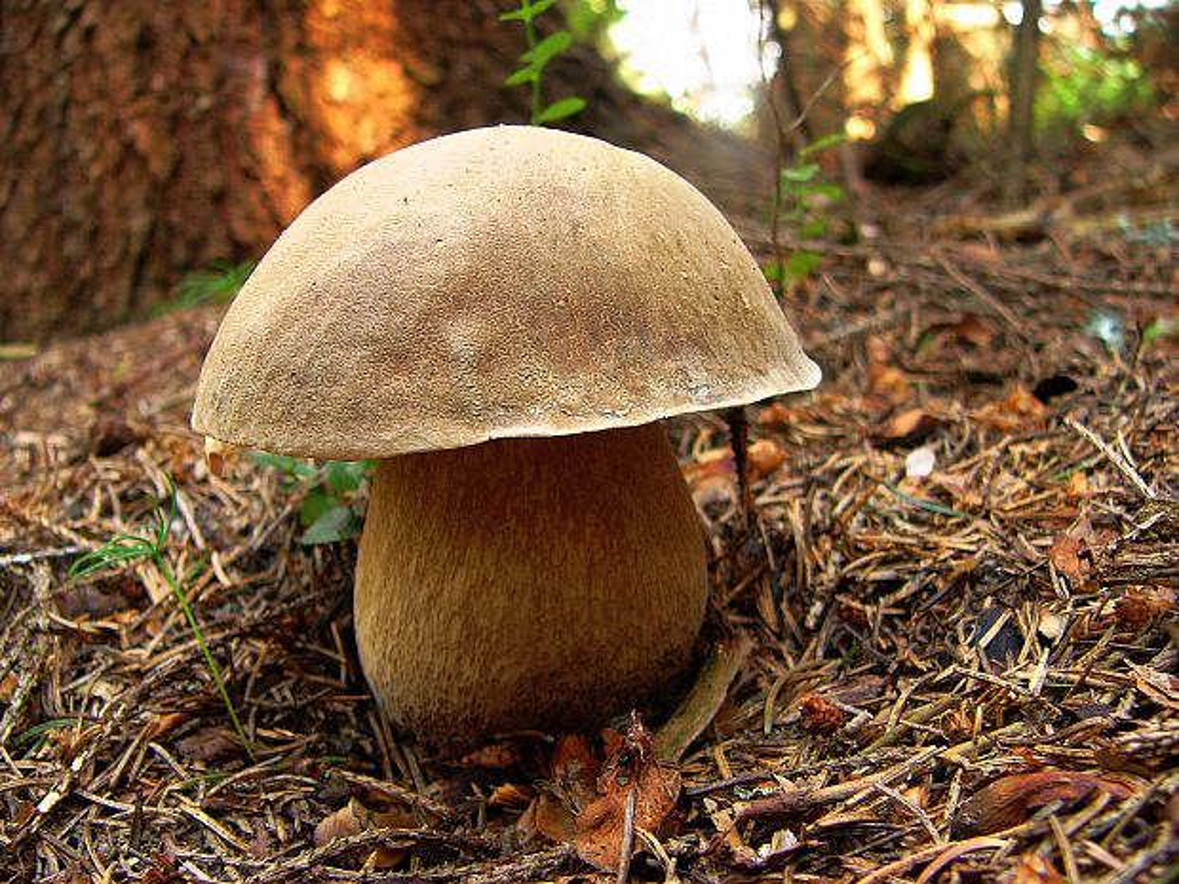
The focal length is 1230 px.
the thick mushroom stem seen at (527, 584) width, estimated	6.9 centimeters
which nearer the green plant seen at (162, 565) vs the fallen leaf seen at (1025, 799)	The fallen leaf
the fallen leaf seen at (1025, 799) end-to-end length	3.0 centimeters
